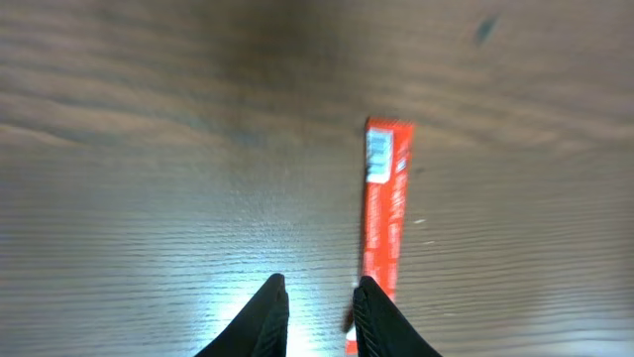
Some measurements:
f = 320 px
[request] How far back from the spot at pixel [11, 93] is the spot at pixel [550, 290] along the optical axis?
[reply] by 87 mm
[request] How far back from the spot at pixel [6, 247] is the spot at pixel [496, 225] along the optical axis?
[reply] by 67 mm
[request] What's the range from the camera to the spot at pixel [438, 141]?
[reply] I'd estimate 226 mm.
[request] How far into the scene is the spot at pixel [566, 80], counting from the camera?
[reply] Depth: 245 mm.
